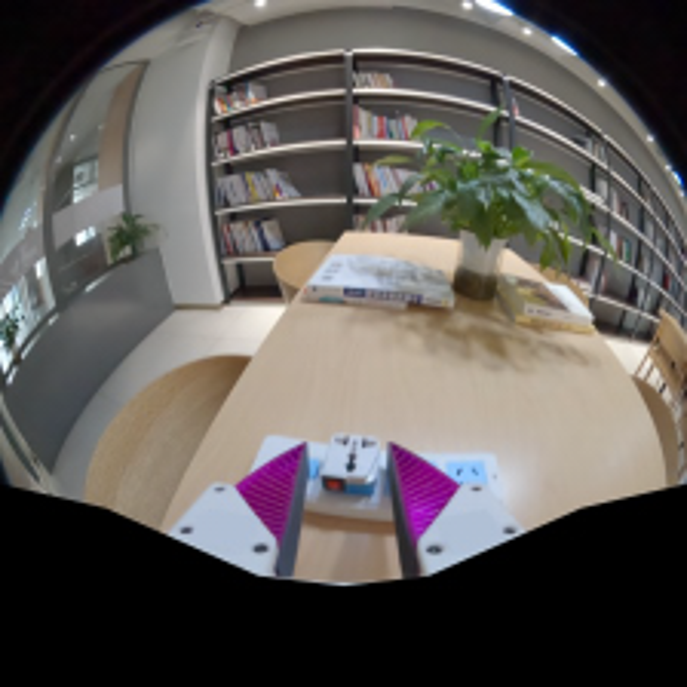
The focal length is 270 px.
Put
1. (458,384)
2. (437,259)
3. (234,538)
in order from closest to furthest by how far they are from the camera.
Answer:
1. (234,538)
2. (458,384)
3. (437,259)

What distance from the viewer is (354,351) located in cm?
35.5

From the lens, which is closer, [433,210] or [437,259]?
[433,210]

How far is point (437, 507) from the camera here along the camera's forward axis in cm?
8.6

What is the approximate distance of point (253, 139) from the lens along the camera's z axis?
1.446 m

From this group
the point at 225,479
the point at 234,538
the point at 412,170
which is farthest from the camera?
the point at 412,170

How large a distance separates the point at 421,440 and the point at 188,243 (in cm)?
220.8

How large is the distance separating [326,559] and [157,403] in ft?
1.087

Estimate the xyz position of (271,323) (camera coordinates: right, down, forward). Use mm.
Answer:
(-520, -137, 1871)

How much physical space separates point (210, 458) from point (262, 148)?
79.93 inches

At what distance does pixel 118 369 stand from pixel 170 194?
1412 mm

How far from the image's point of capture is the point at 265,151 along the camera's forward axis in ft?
4.724

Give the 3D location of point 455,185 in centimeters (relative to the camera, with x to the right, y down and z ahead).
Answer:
(18.0, -25.5, 35.3)

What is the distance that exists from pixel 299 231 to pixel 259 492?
216.6 cm

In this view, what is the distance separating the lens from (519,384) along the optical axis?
287mm

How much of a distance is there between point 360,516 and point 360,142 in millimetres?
1823

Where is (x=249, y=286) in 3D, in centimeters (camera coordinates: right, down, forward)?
(-88.9, -52.8, 239.2)

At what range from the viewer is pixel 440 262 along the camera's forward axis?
688 mm

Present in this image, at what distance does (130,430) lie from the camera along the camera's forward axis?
275mm

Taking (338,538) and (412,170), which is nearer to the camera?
(338,538)

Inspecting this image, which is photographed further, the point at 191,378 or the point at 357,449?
the point at 191,378

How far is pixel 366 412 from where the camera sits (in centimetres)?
27.0

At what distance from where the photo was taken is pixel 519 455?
0.206 m
